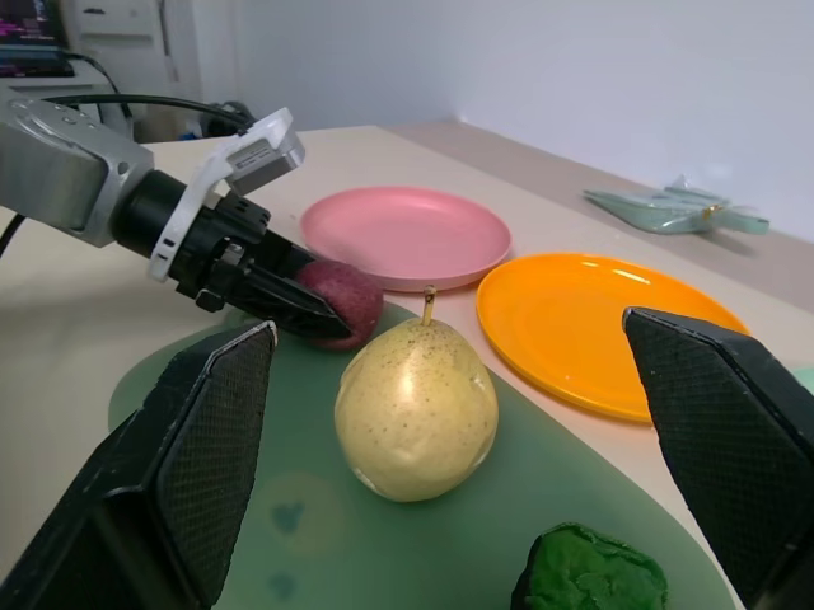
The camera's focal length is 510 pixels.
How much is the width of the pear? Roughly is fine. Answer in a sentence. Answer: A grasp on the pear requires a jaw opening of about 7 centimetres.
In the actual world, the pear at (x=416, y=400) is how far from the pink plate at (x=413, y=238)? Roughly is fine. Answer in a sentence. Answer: distance from the pear at (x=416, y=400) to the pink plate at (x=413, y=238) is roughly 30 centimetres
